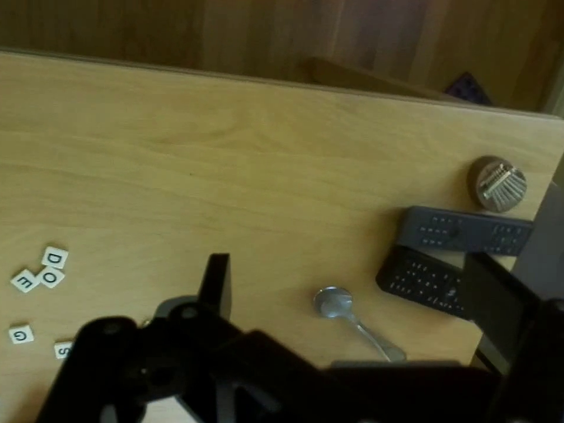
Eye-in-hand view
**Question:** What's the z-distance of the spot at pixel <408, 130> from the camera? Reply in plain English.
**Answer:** From the viewpoint of this photo, the spot at pixel <408, 130> is 42.5 cm away.

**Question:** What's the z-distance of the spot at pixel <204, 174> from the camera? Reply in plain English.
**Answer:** From the viewpoint of this photo, the spot at pixel <204, 174> is 39.6 cm away.

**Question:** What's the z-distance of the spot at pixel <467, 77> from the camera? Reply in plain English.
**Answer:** From the viewpoint of this photo, the spot at pixel <467, 77> is 129.2 cm away.

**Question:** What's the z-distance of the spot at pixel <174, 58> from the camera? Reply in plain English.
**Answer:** From the viewpoint of this photo, the spot at pixel <174, 58> is 107.1 cm away.

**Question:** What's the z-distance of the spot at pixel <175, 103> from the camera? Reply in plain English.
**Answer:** From the viewpoint of this photo, the spot at pixel <175, 103> is 36.3 cm away.

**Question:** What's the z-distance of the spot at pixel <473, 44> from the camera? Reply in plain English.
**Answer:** From the viewpoint of this photo, the spot at pixel <473, 44> is 126.3 cm away.

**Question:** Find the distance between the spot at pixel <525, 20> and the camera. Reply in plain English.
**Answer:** Along the camera's viewing axis, the spot at pixel <525, 20> is 127.4 cm out.

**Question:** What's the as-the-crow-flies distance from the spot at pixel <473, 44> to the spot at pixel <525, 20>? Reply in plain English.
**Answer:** The actual distance between the spot at pixel <473, 44> and the spot at pixel <525, 20> is close to 16.9 cm.

